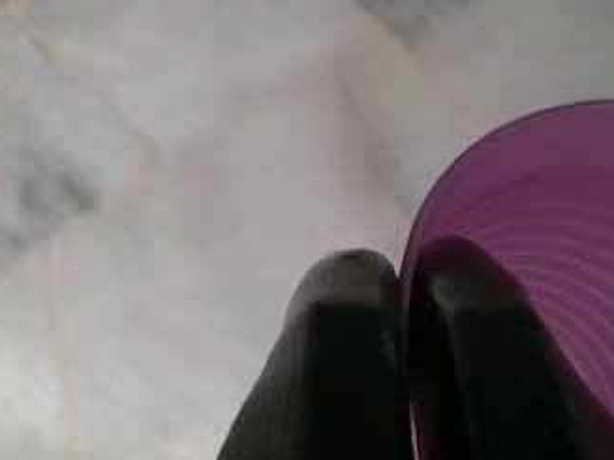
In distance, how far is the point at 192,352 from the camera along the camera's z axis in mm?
694

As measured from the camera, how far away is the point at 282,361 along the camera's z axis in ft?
0.23

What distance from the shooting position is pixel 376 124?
68.5 cm

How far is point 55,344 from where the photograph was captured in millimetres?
725

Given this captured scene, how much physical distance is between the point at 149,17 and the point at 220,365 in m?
0.35

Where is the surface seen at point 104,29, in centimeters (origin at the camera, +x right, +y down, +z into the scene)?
(-20.3, -20.2, 76.5)

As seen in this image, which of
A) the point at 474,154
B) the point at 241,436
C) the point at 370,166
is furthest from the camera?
the point at 370,166

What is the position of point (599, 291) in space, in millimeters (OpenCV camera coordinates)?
(53, 11, 135)

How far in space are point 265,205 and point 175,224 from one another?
8.8 centimetres

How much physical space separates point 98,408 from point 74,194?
205 mm

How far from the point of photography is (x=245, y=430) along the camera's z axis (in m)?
0.07

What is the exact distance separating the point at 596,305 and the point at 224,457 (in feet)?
0.30

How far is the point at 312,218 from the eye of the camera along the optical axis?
2.251 feet

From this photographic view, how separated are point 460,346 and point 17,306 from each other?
0.73m

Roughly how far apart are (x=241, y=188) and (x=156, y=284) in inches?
4.67

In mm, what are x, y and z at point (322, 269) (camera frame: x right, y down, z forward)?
(2, 5, 89)

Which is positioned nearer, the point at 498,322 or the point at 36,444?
the point at 498,322

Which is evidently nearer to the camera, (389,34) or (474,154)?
(474,154)

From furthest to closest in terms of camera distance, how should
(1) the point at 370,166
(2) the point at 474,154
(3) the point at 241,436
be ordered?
(1) the point at 370,166
(2) the point at 474,154
(3) the point at 241,436

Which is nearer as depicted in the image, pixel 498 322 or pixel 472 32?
pixel 498 322

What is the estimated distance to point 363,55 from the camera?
2.301 feet

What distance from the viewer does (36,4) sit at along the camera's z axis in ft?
2.57

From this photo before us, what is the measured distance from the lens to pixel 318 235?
2.242 ft
